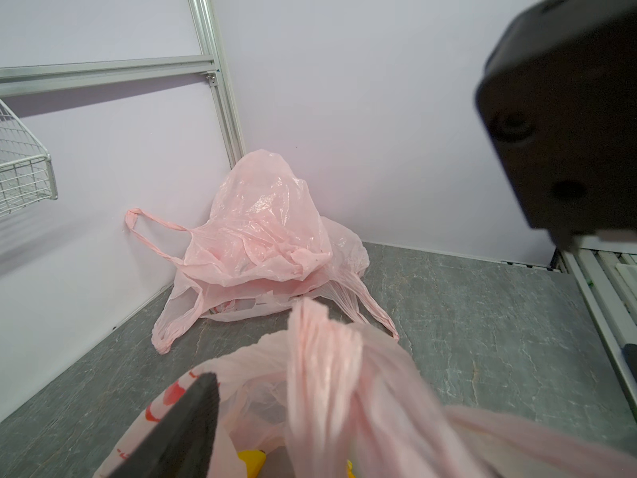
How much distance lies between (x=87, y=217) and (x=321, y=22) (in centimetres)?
55.9

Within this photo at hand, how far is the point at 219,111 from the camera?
26.51 inches

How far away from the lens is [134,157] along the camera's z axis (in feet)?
1.63

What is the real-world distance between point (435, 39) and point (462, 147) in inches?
7.28

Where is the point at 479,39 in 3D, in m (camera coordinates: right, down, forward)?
(0.261, -0.306, 0.459)

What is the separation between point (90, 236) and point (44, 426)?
267mm

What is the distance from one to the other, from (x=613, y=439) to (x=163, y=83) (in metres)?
0.83

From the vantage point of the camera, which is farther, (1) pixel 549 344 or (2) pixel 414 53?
(2) pixel 414 53

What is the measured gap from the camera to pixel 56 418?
33.9 centimetres

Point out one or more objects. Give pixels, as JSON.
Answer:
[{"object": "bunched pink handle strand", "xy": [325, 371]}]

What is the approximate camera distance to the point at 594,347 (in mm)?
376

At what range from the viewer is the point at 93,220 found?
445 millimetres

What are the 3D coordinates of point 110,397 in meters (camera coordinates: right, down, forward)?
(-0.299, 0.212, 0.360)

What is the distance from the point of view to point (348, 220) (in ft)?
2.29

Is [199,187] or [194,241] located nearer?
[194,241]

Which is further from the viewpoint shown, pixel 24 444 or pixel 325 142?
pixel 325 142

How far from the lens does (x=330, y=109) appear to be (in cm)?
59.7

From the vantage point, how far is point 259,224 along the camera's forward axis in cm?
55.1
